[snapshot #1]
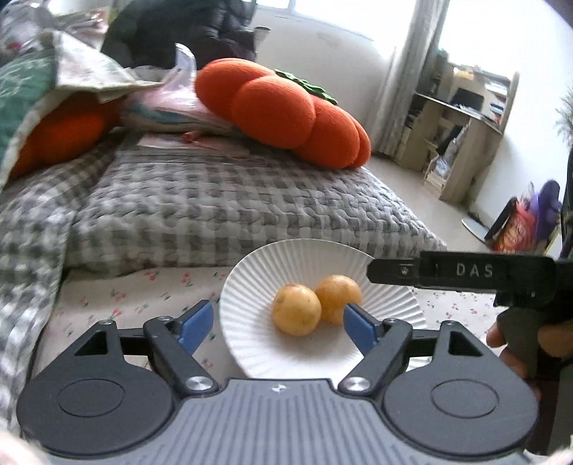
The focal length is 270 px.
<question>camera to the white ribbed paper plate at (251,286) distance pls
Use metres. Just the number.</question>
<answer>0.26</answer>
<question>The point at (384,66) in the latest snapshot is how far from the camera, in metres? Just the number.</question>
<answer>1.84</answer>
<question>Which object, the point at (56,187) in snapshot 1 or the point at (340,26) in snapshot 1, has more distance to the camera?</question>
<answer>point at (340,26) in snapshot 1</answer>
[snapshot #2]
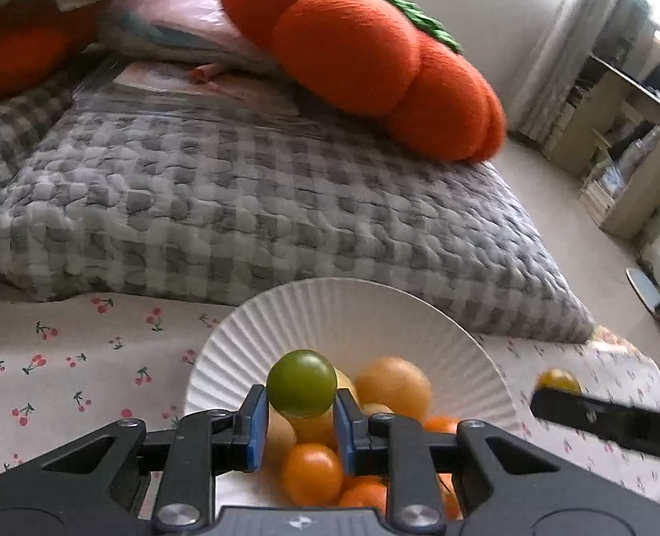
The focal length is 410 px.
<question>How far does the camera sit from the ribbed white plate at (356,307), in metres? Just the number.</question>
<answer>0.28</answer>
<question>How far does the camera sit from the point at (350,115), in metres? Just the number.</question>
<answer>0.43</answer>
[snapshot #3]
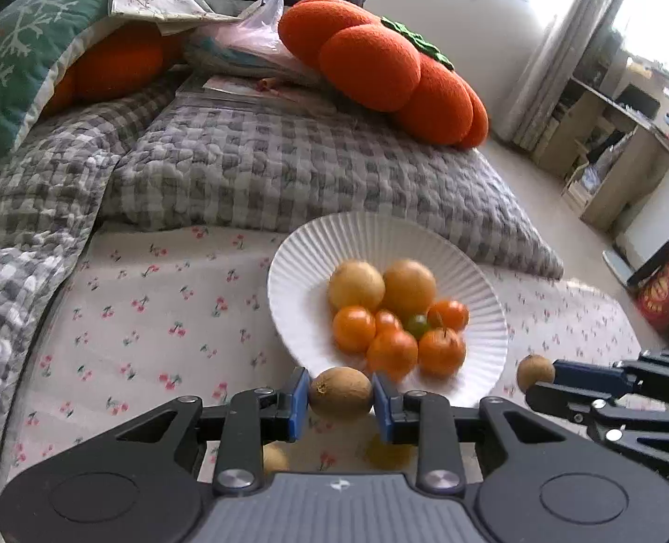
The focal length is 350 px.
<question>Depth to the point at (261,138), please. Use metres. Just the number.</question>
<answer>0.36</answer>
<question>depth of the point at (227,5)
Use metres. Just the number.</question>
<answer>0.59</answer>
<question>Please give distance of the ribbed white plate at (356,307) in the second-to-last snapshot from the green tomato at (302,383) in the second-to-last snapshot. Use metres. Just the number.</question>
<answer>0.14</answer>
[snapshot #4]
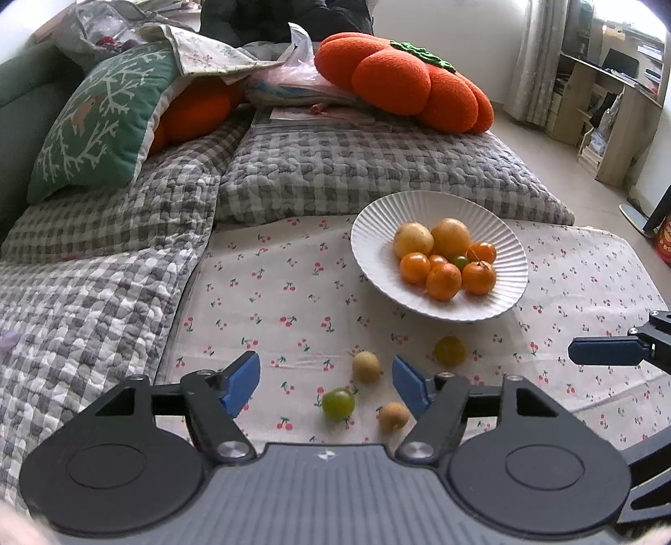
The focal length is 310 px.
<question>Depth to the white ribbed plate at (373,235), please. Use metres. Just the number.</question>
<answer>0.36</answer>
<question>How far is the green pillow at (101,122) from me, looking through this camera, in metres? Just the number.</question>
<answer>0.33</answer>
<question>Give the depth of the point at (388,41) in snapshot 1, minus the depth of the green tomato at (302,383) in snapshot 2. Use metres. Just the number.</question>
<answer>1.55</answer>
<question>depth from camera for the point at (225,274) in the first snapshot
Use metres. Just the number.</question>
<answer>0.30</answer>
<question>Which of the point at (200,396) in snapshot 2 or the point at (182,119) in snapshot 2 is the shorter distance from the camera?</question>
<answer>point at (200,396) in snapshot 2</answer>
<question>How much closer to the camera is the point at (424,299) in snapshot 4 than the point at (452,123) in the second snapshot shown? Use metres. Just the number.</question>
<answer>0.05</answer>
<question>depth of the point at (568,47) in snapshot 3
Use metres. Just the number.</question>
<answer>1.48</answer>
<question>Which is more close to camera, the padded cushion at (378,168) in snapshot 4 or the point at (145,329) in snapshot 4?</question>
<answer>point at (145,329) in snapshot 4</answer>
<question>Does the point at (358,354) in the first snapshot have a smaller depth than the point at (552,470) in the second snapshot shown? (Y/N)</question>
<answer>N</answer>
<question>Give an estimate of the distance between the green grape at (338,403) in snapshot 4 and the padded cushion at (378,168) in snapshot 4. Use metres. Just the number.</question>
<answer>0.32</answer>
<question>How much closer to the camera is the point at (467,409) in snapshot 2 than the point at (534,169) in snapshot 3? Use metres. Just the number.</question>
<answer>1.69</answer>
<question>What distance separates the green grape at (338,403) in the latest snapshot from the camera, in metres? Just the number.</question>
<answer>0.25</answer>
